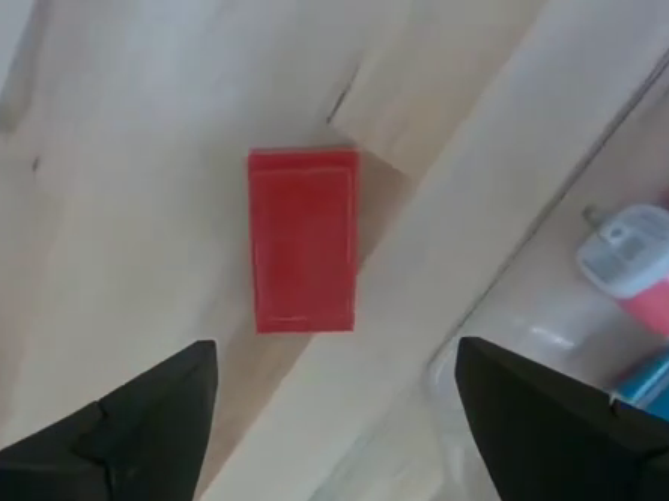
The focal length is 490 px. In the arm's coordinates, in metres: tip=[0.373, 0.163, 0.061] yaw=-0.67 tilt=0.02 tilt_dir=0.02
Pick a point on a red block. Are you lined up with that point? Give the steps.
Red block: pixel (302, 238)
Spot straight below the gripper: (326, 269)
Offset right in the picture ≈ -0.008 m
Offset up in the picture ≈ 0.012 m
Picture right, in the arm's axes = (cos(yaw), sin(yaw)) = (cos(-0.67), sin(-0.67)) = (0.784, -0.621)
Picture up, in the arm's axes = (-sin(yaw), cos(yaw)) = (0.621, 0.784)
Move = offset right * picture right + offset up * picture up = -0.008 * (0.784, -0.621) + 0.012 * (0.621, 0.784) = (0.001, 0.014) m
New position = tip + move = (0.373, 0.163) + (0.001, 0.014) = (0.374, 0.177) m
Length of the move = sqrt(0.001^2 + 0.014^2) = 0.014 m
Lined up (within 0.02 m)? 0.014 < 0.02, so yes
